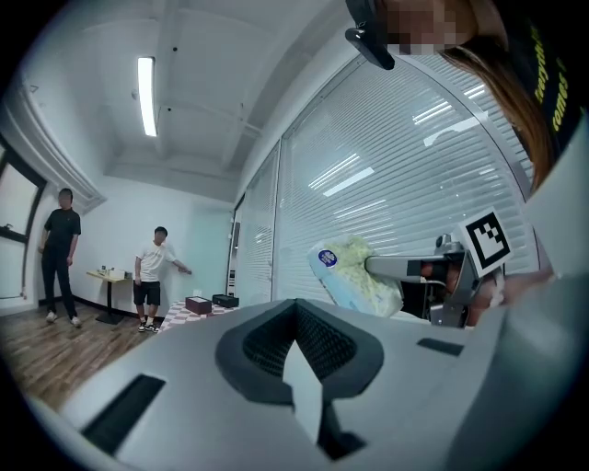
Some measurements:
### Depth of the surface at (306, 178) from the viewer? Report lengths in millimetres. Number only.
799

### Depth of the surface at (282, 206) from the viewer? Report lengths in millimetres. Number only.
958

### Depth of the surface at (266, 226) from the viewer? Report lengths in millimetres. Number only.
1189

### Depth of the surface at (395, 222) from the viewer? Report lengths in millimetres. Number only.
384

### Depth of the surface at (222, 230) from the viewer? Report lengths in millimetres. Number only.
2625

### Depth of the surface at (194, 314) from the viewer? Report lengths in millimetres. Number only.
826

